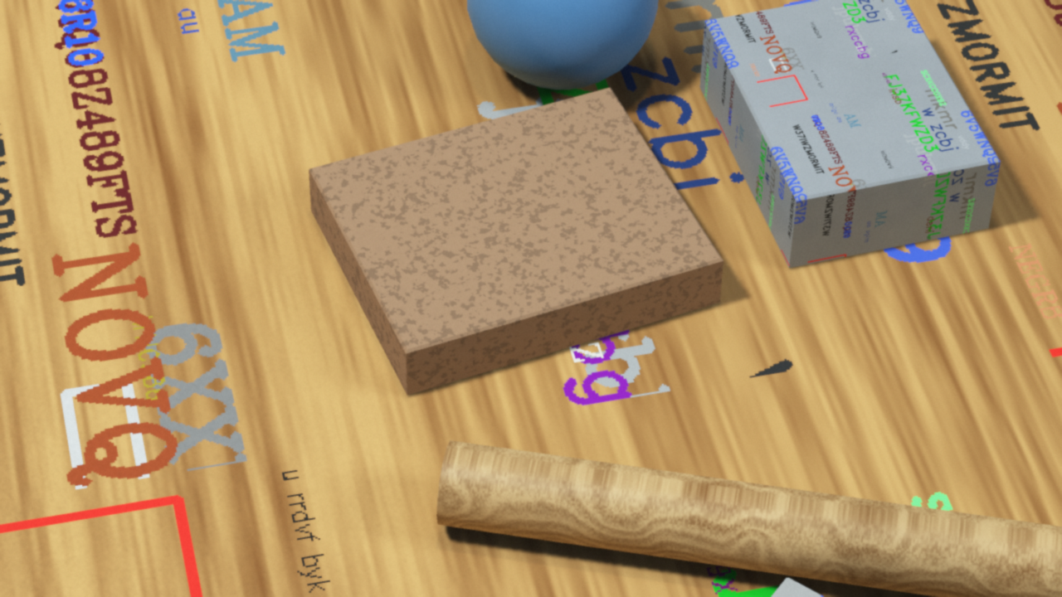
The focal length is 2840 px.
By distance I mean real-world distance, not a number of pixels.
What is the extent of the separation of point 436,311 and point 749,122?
0.127 m

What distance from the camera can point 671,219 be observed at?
0.884 metres

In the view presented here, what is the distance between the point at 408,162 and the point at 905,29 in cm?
17.1

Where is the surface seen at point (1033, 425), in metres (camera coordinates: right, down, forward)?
(0.151, 0.038, 0.853)

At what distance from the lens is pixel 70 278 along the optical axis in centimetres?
89.0

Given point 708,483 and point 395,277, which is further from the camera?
point 395,277

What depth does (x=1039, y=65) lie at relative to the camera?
96.7 cm

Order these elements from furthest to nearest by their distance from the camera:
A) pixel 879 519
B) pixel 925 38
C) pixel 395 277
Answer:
pixel 925 38 → pixel 395 277 → pixel 879 519

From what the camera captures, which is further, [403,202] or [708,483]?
[403,202]

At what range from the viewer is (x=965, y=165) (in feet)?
2.910

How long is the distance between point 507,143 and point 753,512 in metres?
0.171

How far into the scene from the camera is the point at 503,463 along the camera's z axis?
2.643 feet

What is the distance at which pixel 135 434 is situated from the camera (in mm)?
845

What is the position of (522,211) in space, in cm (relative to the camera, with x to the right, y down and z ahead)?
(-0.3, -2.7, 88.5)

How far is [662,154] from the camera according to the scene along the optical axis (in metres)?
0.934

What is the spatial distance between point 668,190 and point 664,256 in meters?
0.030

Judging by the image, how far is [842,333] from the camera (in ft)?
2.881
